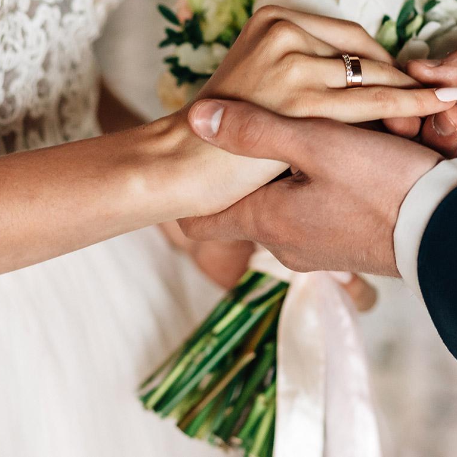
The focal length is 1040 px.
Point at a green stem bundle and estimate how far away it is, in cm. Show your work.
Pixel: (226, 370)
Endpoints: (200, 438), (264, 274)
Size in the image = √((264 − 200)² + (438 − 274)²) = 176 px
True size ≈ 11.3 cm
Distance from the camera = focal length × true size ÷ size in the image = 1040 × 11.3 ÷ 176 = 66.8 cm
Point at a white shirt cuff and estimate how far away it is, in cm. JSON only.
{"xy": [425, 210], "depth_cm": 49.3}
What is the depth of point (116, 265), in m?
0.68
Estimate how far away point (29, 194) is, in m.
0.53
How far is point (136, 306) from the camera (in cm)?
67.8
